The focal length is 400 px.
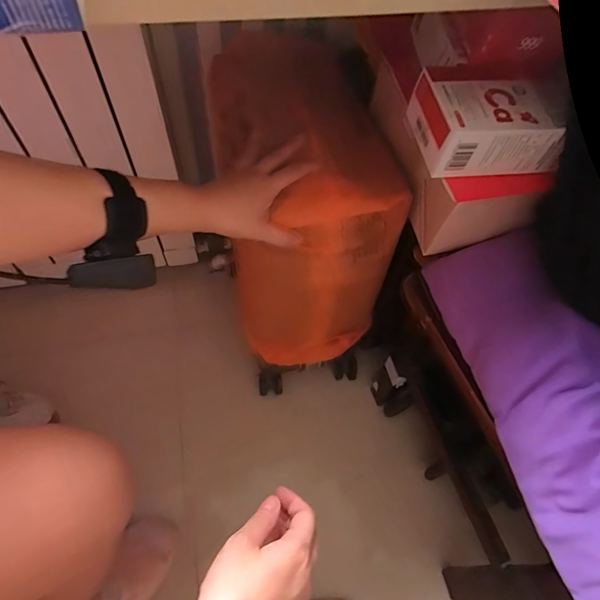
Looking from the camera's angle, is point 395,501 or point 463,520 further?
point 395,501

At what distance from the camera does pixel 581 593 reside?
33.5cm

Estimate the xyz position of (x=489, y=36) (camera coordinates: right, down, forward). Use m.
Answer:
(0.176, -0.245, 0.369)

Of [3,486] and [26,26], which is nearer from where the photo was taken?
[26,26]

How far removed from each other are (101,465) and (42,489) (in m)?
0.042

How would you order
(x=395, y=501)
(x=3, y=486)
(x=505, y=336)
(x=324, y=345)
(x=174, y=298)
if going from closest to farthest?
(x=3, y=486) → (x=505, y=336) → (x=324, y=345) → (x=395, y=501) → (x=174, y=298)

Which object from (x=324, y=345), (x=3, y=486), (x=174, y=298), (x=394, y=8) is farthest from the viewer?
(x=174, y=298)

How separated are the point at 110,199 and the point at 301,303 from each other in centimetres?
30.4

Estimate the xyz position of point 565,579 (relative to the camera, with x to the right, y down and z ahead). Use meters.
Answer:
(0.234, 0.247, 0.349)

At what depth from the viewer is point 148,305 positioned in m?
1.033

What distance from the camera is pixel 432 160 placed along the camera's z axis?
0.382 m

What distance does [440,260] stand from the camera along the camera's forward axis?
53.1 cm

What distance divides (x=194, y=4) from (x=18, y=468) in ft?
1.155

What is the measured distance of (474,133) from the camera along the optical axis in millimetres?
346

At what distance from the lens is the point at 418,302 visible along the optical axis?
575mm

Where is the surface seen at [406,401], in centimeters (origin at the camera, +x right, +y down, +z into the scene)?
(22.1, 21.1, 82.6)

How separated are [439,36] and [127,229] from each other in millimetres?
414

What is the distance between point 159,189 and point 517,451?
0.450 metres

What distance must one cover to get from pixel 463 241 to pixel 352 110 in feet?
0.838

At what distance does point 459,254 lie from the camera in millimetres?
511

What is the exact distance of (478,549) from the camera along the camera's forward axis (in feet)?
2.437

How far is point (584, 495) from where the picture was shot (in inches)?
14.42

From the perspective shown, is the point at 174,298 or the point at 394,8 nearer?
the point at 394,8
